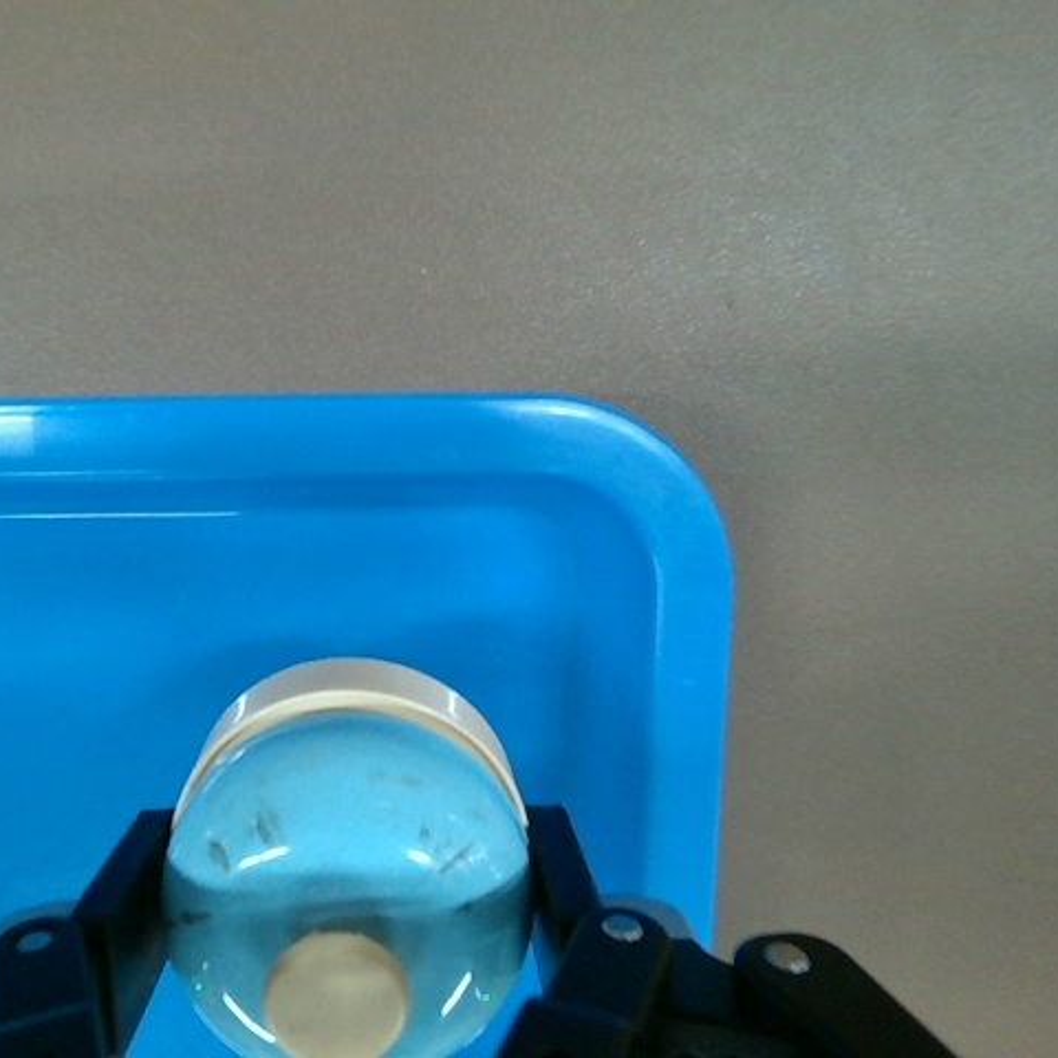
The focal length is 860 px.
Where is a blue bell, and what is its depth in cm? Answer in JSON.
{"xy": [351, 851], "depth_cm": 11.6}
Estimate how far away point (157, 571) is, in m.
0.182
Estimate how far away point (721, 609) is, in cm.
15.7
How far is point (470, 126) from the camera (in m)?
0.172
